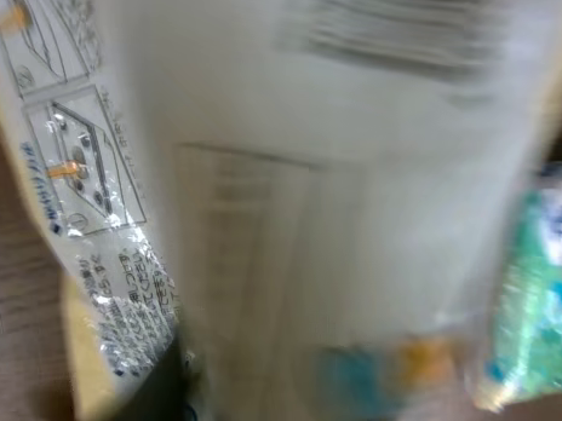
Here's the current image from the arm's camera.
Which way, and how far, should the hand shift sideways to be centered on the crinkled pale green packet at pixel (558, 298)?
0.103 metres to the right.
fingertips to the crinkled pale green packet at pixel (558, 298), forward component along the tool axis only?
Around 0.026 metres.
